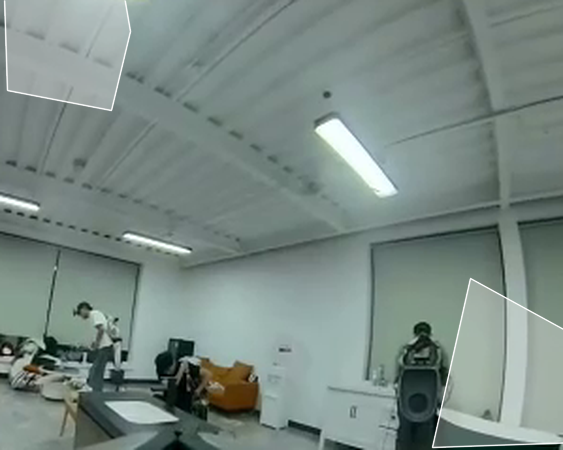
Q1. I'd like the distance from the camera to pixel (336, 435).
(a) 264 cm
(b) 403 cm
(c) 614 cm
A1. (a)

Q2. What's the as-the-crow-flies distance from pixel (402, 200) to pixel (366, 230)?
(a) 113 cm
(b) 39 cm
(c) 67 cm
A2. (c)

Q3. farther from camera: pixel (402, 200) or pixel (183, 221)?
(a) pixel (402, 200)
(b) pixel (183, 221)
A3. (b)

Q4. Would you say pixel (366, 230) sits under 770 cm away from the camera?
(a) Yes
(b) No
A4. (a)

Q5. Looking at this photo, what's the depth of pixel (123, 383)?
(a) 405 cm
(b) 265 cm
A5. (a)

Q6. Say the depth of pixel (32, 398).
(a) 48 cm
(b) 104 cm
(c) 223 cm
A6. (c)

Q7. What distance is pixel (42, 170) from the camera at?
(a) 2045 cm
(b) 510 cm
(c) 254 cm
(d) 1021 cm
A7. (c)

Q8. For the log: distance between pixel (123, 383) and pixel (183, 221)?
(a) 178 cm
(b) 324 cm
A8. (b)

